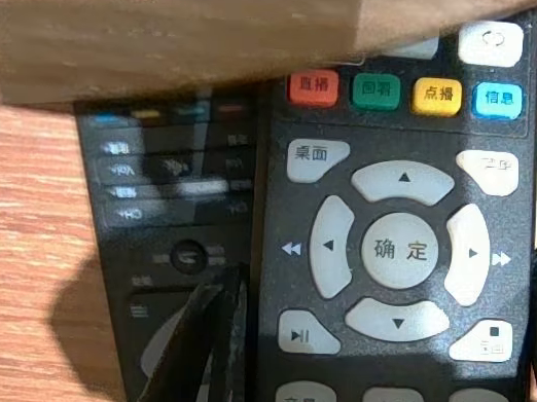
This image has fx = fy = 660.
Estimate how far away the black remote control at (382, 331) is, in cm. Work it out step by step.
True size: about 3.8 cm
Opposite edges: (258, 327), (528, 336)
Size in the image = sqrt((528 - 258)^2 + (336 - 327)^2) = 270 px
Distance = focal length * true size / size in the image = 660 * 3.8 / 270 = 9.3 cm
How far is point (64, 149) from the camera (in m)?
0.173
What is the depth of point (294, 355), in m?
0.091
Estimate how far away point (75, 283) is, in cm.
18.6
